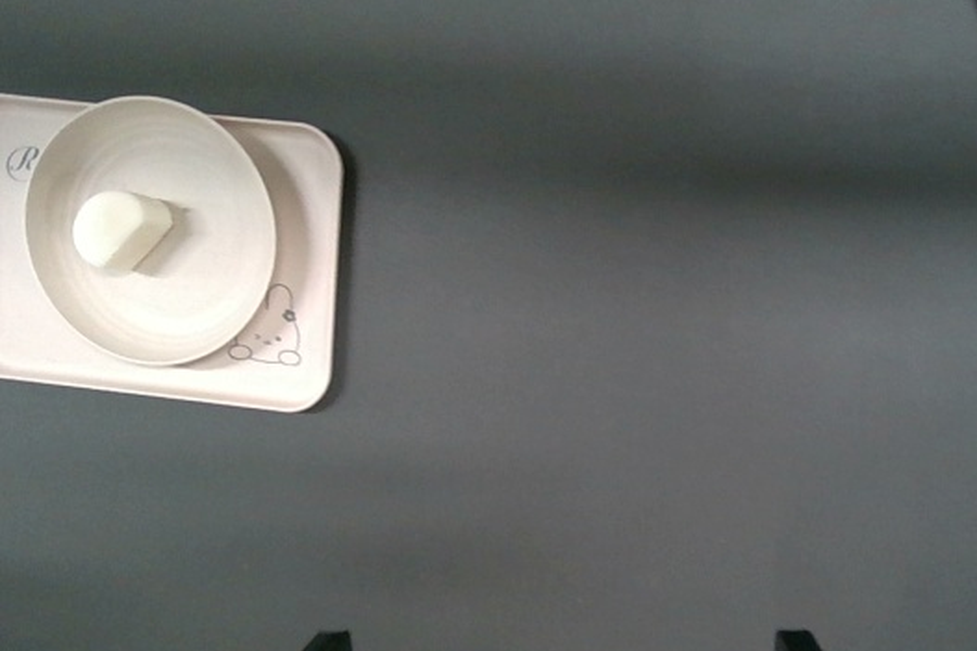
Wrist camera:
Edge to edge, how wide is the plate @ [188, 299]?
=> 20 centimetres.
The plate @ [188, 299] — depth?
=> 57 centimetres.
